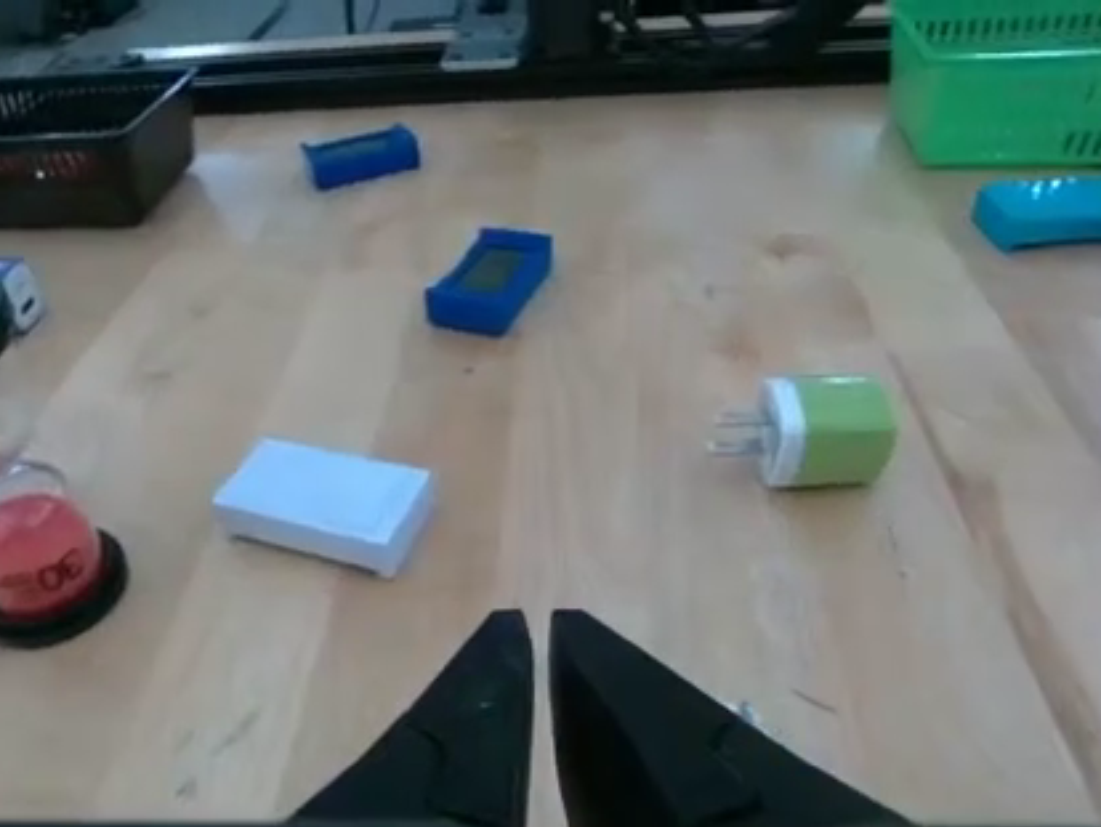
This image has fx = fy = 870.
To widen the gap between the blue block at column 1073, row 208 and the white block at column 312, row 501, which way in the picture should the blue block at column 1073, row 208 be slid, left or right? right
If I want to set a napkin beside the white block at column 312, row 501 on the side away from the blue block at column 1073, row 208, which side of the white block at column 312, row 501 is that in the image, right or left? left
